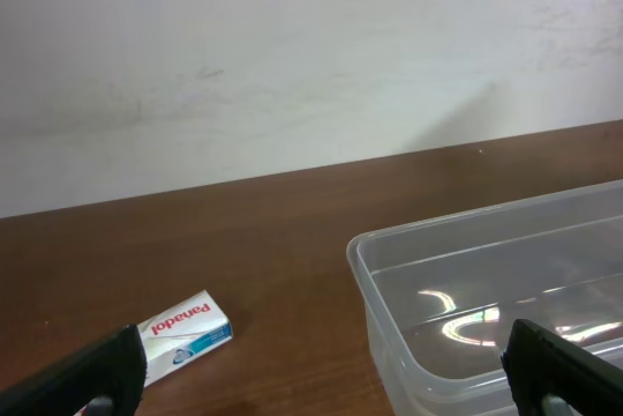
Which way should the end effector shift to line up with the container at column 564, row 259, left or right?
Right, that's it.
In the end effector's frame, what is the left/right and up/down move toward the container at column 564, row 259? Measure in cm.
The gripper should go 20.4 centimetres right and 10.9 centimetres down.
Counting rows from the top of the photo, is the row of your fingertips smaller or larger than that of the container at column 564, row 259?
The row number is larger for the fingertips.
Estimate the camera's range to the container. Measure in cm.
Close to 32.1 centimetres.
